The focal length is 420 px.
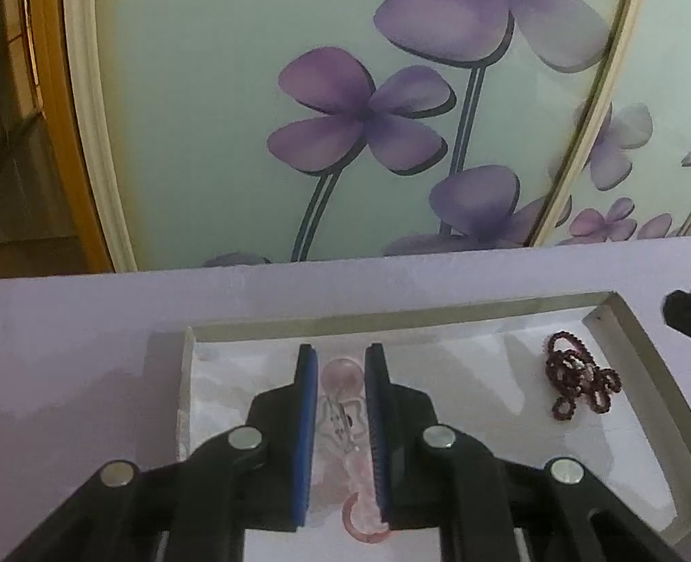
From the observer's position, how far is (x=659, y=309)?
0.31m

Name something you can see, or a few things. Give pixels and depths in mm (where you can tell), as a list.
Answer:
- white tray (678, 404): 208 mm
- pink bead bracelet (344, 425)

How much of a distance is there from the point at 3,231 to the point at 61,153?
1321mm

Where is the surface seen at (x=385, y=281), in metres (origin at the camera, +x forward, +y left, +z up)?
(0.288, -0.028, -0.001)

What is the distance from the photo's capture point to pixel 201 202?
2.009ft

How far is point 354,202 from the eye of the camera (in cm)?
68.1

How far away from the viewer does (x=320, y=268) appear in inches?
11.30

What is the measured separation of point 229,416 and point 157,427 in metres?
0.04

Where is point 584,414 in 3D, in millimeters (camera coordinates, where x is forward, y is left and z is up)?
(225, -150, -86)

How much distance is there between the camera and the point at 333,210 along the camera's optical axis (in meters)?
0.68

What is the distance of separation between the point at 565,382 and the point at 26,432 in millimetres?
319

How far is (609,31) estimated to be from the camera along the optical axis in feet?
1.69

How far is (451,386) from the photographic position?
231mm

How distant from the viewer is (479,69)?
0.54m

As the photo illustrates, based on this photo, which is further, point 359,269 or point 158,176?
point 158,176

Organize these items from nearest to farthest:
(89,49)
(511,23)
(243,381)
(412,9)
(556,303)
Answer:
1. (243,381)
2. (556,303)
3. (89,49)
4. (412,9)
5. (511,23)

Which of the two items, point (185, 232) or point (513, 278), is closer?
point (513, 278)

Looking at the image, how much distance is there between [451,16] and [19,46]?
2485 millimetres
